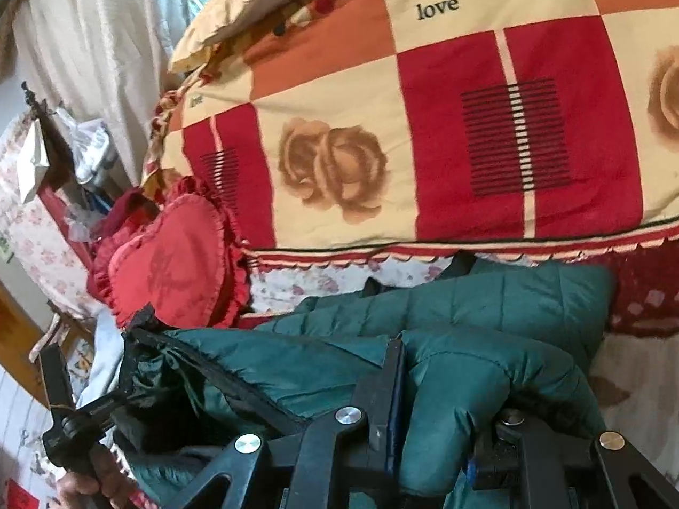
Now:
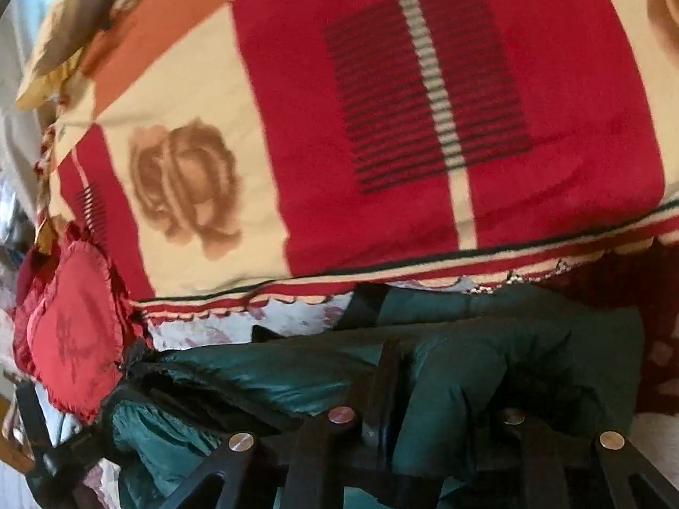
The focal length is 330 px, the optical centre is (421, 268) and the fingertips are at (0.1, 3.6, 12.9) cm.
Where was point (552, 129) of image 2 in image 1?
[583, 174]
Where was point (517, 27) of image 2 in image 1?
[571, 113]
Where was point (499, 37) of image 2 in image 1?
[561, 118]
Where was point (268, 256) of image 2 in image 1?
[401, 225]
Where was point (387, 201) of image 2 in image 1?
[486, 202]
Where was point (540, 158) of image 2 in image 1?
[574, 190]
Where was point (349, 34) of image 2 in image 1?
[477, 100]
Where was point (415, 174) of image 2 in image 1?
[506, 190]
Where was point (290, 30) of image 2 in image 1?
[439, 86]
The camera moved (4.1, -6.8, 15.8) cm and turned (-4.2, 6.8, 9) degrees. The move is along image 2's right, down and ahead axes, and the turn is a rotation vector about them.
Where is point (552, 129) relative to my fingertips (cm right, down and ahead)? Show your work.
Match in image 1: (583, 174)
Lens distortion: too large to triangulate
Estimated depth: about 17.9 cm
Right of the camera: about 8.1 cm
Down from the camera: about -8.6 cm
Offset = (right, down, depth) - fingertips = (8.1, -8.6, 17.9) - (0.1, 3.6, 12.9) = (8.0, -12.2, 5.0) cm
Between the fingers? no
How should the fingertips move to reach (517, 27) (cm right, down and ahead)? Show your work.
Match in image 1: (571, 113)
Lens distortion: too large to triangulate
Estimated depth: about 16.1 cm
Right of the camera: about 6.1 cm
Down from the camera: about -15.3 cm
Offset = (right, down, depth) - fingertips = (6.1, -15.3, 16.1) - (0.1, 3.6, 12.9) = (6.0, -18.9, 3.2) cm
Between the fingers? no
